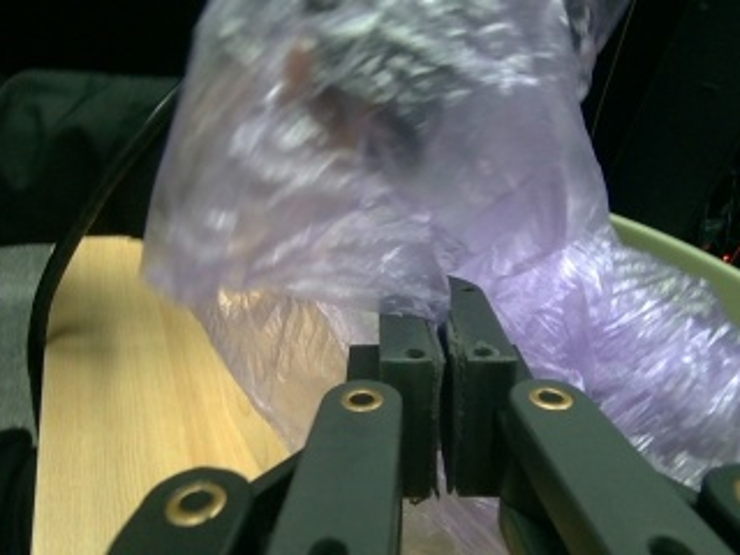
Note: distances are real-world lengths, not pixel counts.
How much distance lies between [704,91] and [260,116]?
5.309 ft

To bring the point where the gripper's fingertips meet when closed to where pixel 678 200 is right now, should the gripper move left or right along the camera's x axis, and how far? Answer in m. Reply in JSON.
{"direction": "right", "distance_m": 0.916}

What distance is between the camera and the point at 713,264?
9.99 inches

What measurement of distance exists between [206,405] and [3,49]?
0.985 meters

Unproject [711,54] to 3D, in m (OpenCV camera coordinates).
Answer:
(0.915, -0.599, 1.315)

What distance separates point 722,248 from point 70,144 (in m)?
2.176

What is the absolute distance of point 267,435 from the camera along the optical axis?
0.349m

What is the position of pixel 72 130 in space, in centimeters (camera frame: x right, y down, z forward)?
(-18.1, -8.9, 30.8)

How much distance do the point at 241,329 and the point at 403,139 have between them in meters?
0.069

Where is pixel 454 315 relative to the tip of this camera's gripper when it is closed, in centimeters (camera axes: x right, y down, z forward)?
(0.4, -0.1, -1.9)

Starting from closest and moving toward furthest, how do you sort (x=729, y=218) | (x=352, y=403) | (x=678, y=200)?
(x=352, y=403), (x=678, y=200), (x=729, y=218)

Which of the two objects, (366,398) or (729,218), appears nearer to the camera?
(366,398)

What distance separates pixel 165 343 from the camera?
0.408 m

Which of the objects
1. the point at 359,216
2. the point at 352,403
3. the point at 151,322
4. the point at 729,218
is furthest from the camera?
the point at 729,218

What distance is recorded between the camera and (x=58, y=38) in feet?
3.184

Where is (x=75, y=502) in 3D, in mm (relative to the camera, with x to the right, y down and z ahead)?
(-166, 127, 285)

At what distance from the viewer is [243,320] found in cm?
14.1

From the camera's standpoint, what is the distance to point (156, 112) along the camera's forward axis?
0.985ft

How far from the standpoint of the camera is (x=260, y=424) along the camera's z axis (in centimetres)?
35.7

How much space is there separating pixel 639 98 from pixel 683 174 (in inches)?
10.22

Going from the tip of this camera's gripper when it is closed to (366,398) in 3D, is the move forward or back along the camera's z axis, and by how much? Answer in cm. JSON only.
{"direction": "back", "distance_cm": 4.0}

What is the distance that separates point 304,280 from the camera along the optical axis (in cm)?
12.1

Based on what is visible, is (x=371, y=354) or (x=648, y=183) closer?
(x=371, y=354)

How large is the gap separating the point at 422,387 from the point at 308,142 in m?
0.075

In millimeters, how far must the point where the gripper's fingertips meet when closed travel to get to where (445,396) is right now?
29

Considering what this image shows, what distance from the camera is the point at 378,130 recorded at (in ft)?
0.422

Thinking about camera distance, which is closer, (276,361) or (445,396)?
(445,396)
